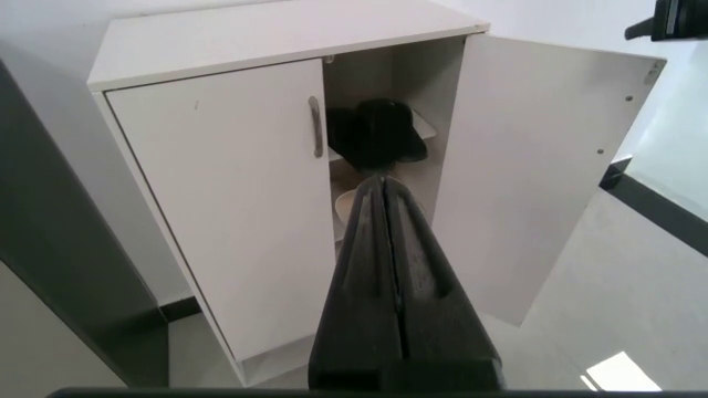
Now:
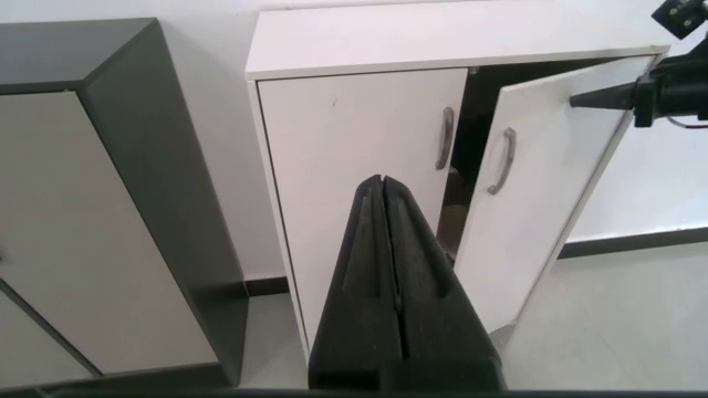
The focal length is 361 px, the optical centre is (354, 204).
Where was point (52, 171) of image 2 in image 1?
out of view
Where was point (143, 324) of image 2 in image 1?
[35, 375]
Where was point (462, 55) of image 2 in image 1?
[316, 46]
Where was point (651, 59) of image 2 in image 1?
[480, 36]
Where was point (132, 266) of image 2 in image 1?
[4, 312]
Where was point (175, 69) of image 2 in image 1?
[30, 91]
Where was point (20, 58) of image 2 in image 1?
out of view
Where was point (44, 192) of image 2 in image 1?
out of view
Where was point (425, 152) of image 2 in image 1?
[301, 143]
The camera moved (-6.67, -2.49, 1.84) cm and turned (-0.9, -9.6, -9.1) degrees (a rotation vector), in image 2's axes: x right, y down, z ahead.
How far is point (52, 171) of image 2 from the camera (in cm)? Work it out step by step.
Same point in image 1: out of view, so can't triangulate
Depth by eye ≈ 40.6 cm
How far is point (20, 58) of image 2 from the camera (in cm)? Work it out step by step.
Same point in image 1: out of view, so can't triangulate
Depth by eye ≈ 40.6 cm
